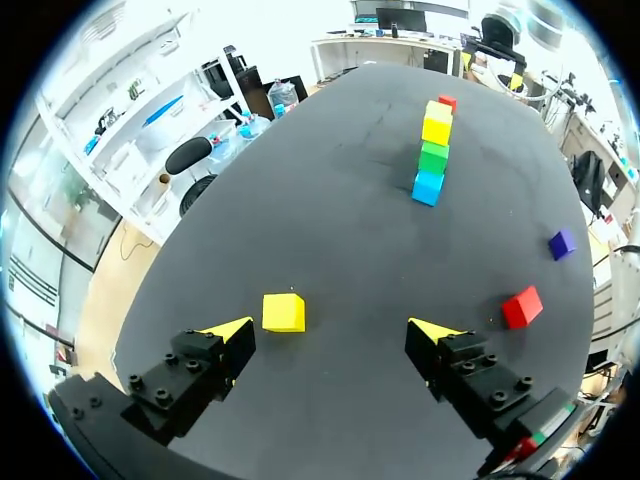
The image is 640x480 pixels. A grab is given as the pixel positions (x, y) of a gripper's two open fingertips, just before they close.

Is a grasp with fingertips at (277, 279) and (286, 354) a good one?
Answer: Yes

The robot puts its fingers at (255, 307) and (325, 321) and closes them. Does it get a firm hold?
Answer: Yes

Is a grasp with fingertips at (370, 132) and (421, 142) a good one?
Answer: No

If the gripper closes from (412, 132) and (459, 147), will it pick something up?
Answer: Yes

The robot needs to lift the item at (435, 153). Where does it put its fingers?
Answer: [[412, 136], [457, 147]]

